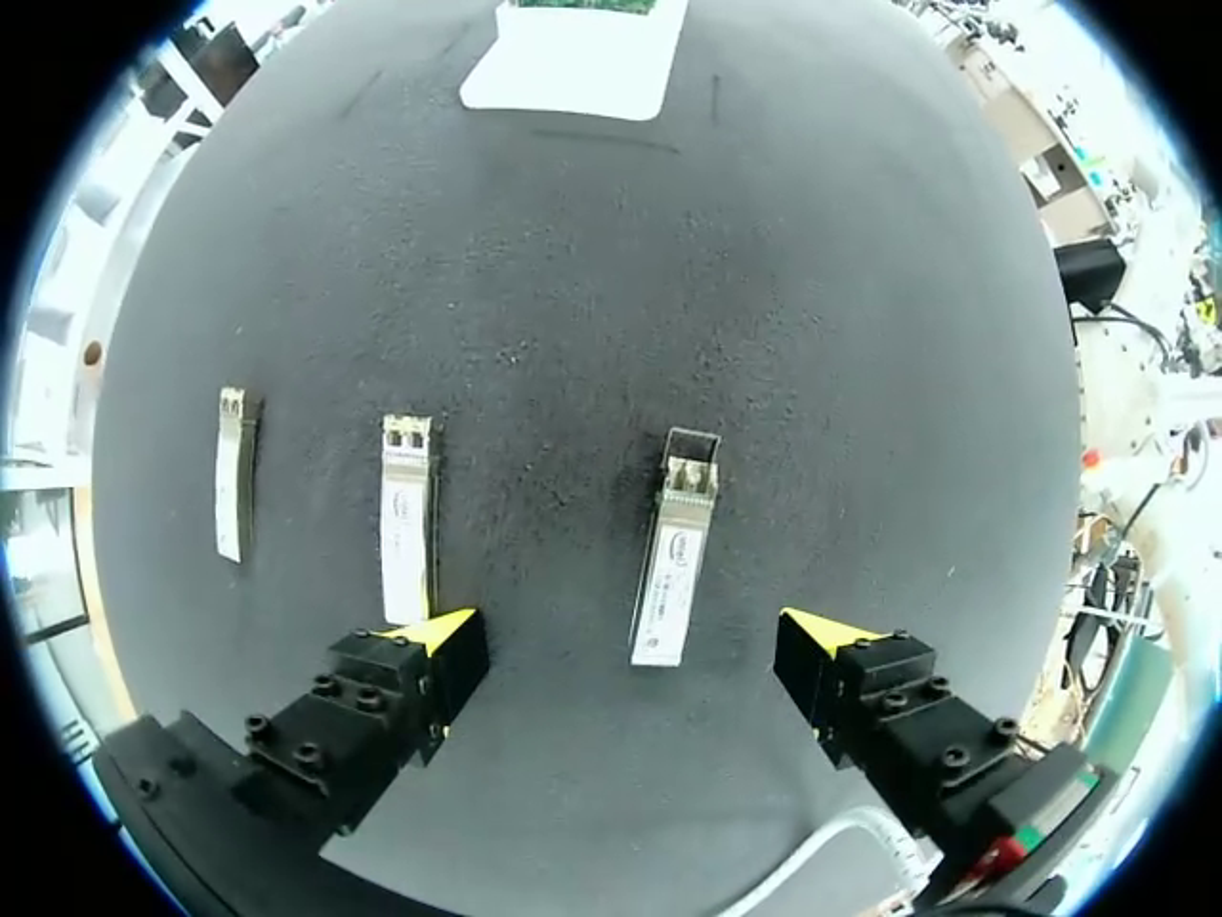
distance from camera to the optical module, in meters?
0.099

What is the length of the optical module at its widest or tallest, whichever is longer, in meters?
0.065

